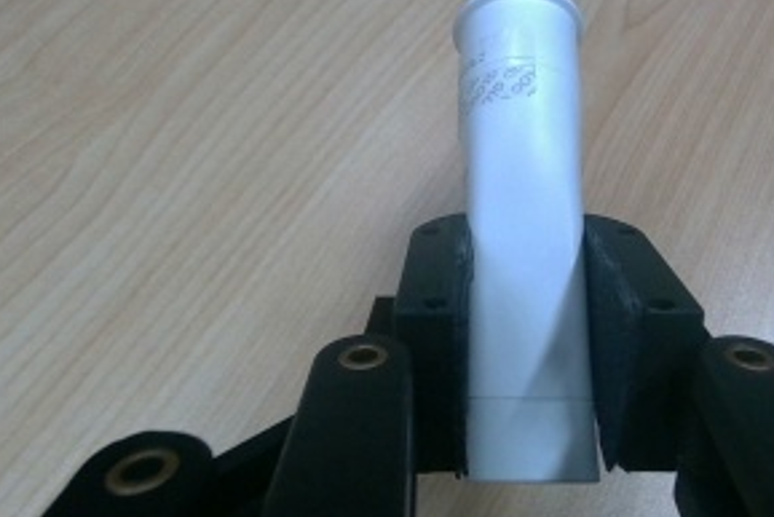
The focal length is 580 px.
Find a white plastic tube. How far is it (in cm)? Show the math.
Pixel: (518, 212)
Edge pixels: (473, 233), (583, 231)
Span in pixels = sqrt((583 - 473)^2 + (233 - 231)^2) = 110 px
True span ≈ 1.8 cm
Distance = focal length * true span / span in pixels = 580 * 1.8 / 110 = 9.5 cm
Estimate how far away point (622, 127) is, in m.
0.181
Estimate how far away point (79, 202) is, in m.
0.174
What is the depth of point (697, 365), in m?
0.073
